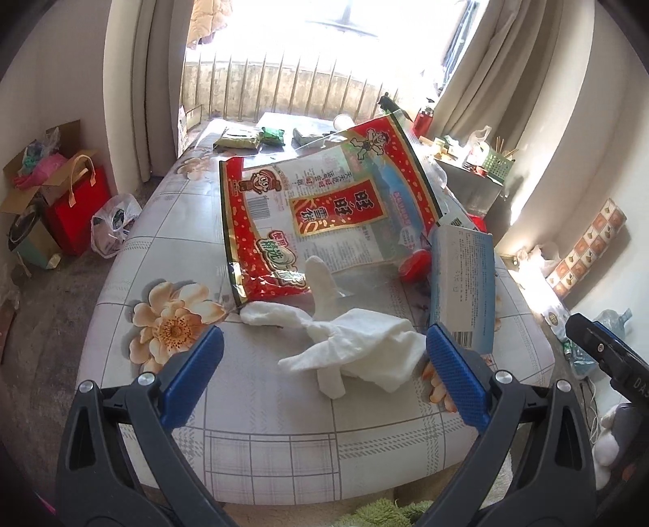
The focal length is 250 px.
**Question:** Which is further into the scene, the spot at 208,109 or the spot at 353,53?
**Answer:** The more distant is the spot at 208,109.

**Question:** Looking at this photo, what's the depth of the spot at 468,384?
**Answer:** It's 6.7 cm away.

**Question:** How far off is the spot at 259,463 from whoever took this picture?
**Answer:** Somewhere near 12.9 cm.

**Question:** How far away from the viewer does the spot at 502,208 sit?
**Answer:** 119.6 cm, roughly.

**Question:** distance camera the spot at 235,110
**Answer:** Looks like 188.1 cm.

